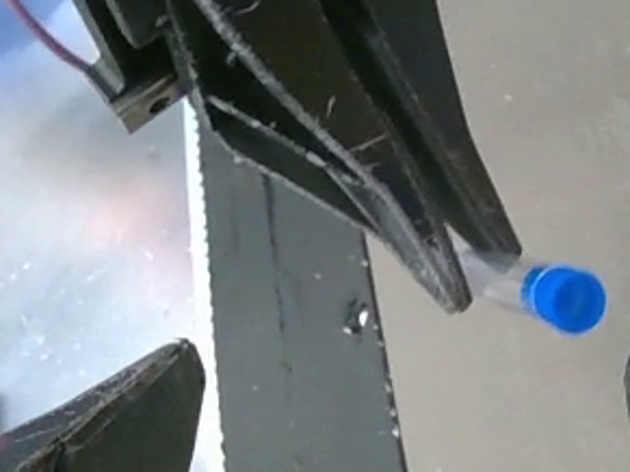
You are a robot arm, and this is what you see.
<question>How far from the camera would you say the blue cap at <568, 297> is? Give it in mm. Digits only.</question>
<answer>166</answer>
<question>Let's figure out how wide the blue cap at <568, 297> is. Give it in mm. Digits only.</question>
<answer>16</answer>
